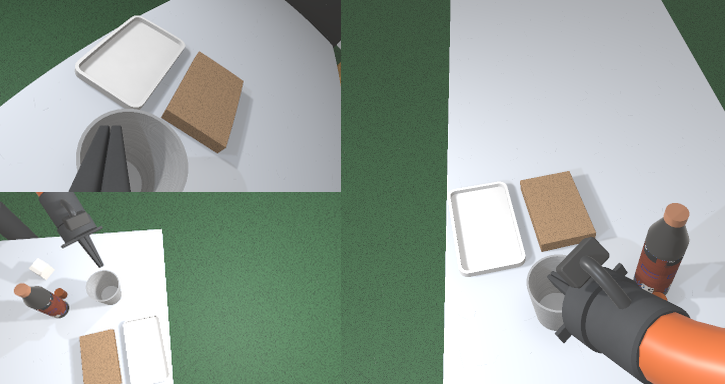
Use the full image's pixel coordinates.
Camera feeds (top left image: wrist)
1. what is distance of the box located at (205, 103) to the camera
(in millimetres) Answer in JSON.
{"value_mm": 315}
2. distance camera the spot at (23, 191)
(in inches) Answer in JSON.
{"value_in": 7}
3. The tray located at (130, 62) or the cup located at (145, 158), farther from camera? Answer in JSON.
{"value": "tray"}
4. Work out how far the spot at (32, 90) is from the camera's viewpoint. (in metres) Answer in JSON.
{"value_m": 0.25}
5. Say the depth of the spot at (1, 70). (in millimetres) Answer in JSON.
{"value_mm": 855}
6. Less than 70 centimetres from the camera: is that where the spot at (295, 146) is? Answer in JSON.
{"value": true}
